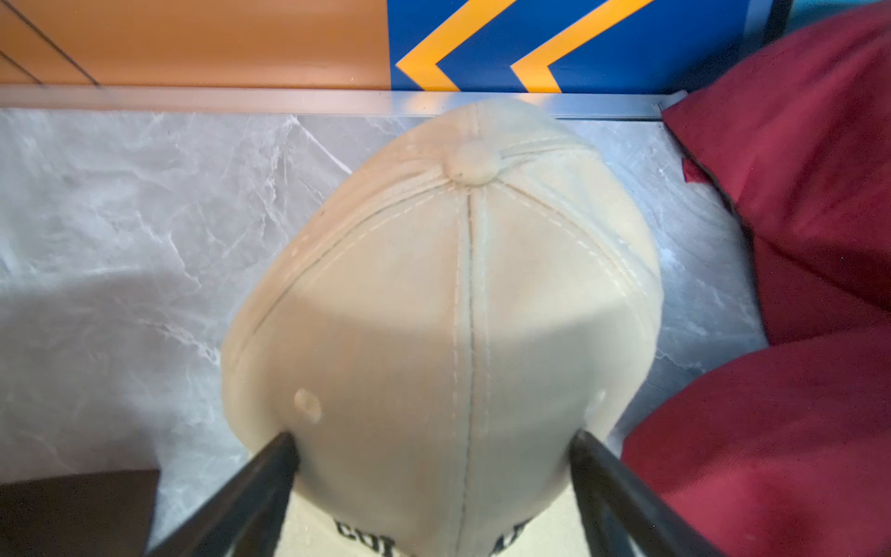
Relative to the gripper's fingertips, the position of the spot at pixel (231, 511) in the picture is lower.
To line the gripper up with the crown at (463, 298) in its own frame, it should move 0.7 cm right and 4.7 cm up.
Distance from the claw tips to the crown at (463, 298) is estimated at 4.8 cm.
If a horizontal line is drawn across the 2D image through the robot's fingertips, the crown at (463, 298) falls above it.
